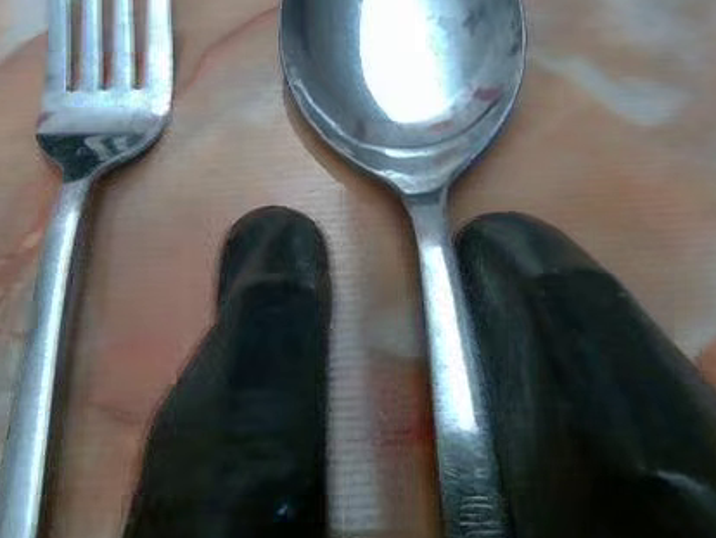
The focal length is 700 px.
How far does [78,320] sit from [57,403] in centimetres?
1.4

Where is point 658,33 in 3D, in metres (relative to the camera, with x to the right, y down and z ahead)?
(0.058, -0.046, 0.138)

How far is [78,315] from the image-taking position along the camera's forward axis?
0.344 ft

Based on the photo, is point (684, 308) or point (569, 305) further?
point (684, 308)

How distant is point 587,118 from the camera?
0.13m

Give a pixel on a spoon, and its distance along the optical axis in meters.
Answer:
(405,6), 0.123 meters

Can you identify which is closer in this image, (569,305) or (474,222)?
(569,305)

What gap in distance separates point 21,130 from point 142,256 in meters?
0.04

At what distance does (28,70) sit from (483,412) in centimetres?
10.5

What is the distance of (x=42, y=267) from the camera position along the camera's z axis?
0.10m

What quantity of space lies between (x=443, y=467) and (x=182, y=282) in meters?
0.05

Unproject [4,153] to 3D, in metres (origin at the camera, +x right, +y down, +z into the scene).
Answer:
(-0.064, -0.021, 0.119)

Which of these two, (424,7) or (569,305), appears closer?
(569,305)

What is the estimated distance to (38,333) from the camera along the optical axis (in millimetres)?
98

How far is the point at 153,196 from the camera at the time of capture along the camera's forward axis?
0.12m

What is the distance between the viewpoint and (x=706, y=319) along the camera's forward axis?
0.11 metres

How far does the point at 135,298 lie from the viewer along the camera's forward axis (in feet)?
0.35

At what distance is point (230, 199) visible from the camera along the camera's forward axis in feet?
0.38
